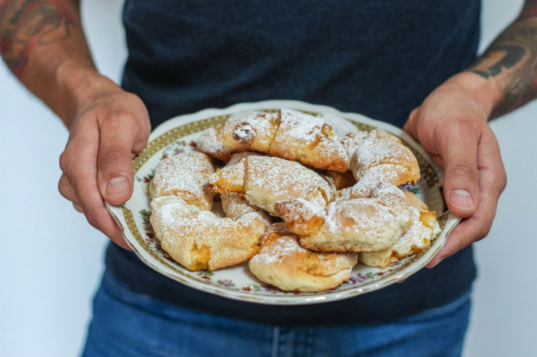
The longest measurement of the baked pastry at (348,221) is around 0.096 m.
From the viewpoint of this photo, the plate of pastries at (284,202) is 0.557 m away.
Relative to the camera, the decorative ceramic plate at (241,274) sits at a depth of 0.555 m.
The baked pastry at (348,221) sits 0.536 m from the camera.
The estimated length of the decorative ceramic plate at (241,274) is 0.287 m.
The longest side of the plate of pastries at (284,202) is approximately 0.300 m.
